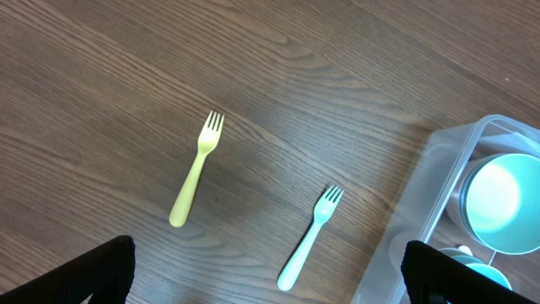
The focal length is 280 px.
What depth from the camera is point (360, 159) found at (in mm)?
379

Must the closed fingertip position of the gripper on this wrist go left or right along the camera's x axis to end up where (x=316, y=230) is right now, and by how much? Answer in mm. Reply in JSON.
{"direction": "right", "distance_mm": 62}

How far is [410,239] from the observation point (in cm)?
31.1

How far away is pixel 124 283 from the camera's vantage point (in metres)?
0.089

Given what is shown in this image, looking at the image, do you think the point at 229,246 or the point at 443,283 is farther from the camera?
the point at 229,246

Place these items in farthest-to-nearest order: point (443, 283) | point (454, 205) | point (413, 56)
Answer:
point (413, 56) → point (454, 205) → point (443, 283)

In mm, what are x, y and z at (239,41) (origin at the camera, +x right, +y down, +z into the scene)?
(-43, -149, 367)

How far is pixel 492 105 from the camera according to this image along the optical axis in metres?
0.386

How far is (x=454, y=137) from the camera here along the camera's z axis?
0.324 metres

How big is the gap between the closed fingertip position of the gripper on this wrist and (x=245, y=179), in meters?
0.278

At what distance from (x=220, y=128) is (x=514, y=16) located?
0.442m

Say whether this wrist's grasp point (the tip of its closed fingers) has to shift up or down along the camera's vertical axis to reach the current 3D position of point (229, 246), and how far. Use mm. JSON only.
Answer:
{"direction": "down", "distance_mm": 93}

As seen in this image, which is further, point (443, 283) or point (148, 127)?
point (148, 127)

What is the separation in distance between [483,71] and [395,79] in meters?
0.130

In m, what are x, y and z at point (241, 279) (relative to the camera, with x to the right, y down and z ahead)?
(-0.040, 0.174, 0.374)

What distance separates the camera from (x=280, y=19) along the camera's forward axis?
1.212 ft

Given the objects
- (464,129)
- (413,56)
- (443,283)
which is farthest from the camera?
(413,56)

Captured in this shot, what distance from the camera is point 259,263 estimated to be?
374mm

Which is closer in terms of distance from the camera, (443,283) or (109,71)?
(443,283)

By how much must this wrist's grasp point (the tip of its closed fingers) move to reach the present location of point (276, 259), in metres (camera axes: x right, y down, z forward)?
(0.008, 0.113, 0.280)

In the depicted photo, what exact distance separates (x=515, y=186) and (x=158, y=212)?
481 mm

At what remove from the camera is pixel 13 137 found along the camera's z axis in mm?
355

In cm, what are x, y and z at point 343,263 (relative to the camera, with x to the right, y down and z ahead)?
(10.1, 15.3, 38.0)

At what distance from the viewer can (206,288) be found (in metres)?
0.372

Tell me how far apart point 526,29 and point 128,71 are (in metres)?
0.555

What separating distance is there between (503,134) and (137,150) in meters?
0.449

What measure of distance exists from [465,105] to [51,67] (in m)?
0.566
